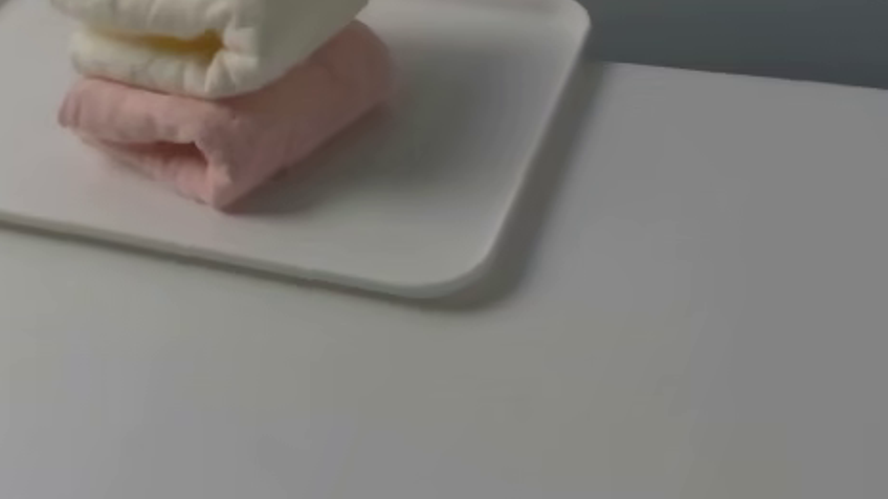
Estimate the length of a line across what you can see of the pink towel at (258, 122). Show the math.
Real size: about 14.8 cm
Edges: (109, 153), (385, 96)
Size in pixels = sqrt((385 - 109)^2 + (153 - 96)^2) = 282 px
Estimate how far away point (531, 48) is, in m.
0.66
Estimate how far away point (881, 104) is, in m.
0.61
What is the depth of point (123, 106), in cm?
55.8
